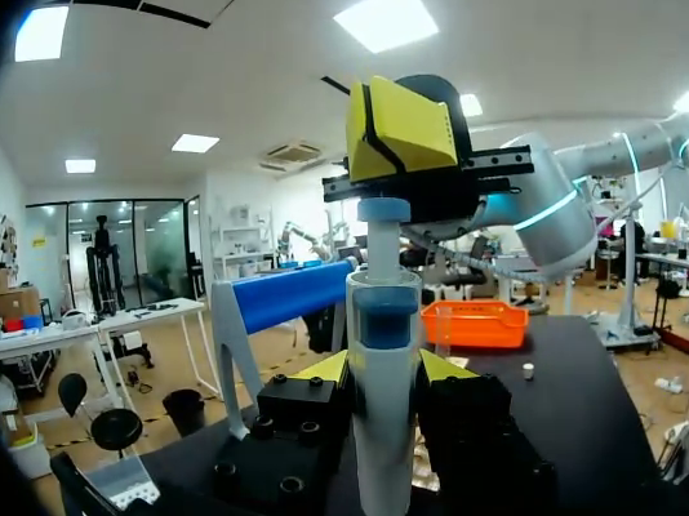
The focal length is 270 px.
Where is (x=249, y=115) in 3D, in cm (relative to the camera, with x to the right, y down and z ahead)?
(-118.8, -167.4, 282.8)

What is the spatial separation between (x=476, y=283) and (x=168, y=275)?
18.904 ft

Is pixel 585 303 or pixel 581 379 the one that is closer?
pixel 581 379

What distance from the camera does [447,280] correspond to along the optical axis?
2.966 metres

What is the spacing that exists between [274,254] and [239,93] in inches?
131.97

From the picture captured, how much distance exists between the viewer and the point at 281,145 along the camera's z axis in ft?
12.896

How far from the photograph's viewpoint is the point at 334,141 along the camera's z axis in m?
3.996

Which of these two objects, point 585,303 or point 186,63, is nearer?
point 186,63

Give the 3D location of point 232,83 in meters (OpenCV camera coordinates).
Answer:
(-1.141, -1.649, 2.093)

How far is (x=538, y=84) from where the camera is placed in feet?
6.549

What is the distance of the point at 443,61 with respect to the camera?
193.2 cm

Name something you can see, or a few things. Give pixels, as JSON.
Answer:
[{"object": "pipette", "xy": [382, 444]}]

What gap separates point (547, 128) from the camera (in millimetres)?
2935

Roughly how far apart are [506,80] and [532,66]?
392 mm

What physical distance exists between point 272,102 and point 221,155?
185.6cm

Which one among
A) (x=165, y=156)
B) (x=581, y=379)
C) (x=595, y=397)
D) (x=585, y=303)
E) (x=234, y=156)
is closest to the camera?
(x=595, y=397)

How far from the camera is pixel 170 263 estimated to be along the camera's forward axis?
509.2cm

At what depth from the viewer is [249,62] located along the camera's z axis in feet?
6.008
